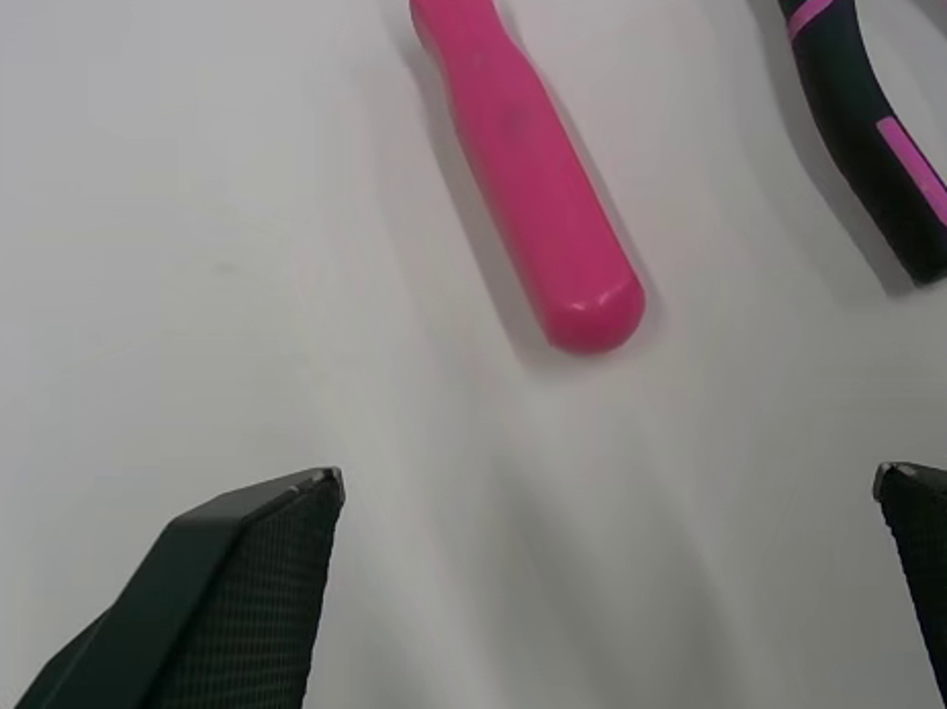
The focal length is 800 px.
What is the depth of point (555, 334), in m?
0.155
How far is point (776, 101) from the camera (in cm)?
17.7
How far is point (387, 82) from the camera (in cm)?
18.8
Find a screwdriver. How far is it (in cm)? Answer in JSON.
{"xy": [581, 280], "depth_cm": 15.3}
